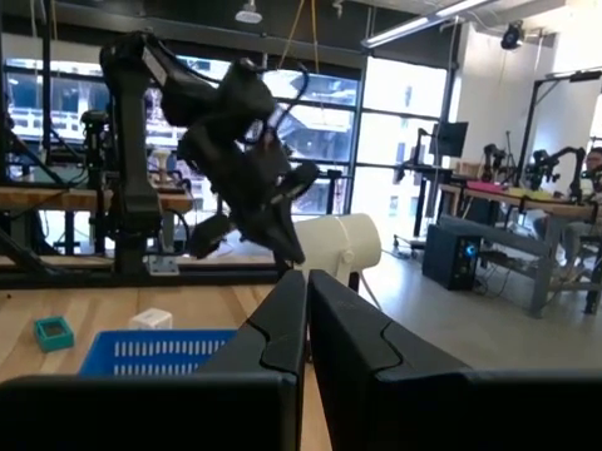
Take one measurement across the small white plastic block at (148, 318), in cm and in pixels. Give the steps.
Real span ~ 5.1 cm
Edge pixels: (132, 318), (172, 318)
Span in pixels = 172 - 132 = 40 px
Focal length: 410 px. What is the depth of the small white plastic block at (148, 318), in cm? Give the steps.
Distance from the camera = focal length * real span / span in pixels = 410 * 5.1 / 40 = 52.3 cm
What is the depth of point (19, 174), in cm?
178.2
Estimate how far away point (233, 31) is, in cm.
404.5
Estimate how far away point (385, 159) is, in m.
4.713
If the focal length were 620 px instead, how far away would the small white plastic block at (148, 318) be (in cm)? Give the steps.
Distance from the camera = focal length * real span / span in pixels = 620 * 5.1 / 40 = 79.0 cm
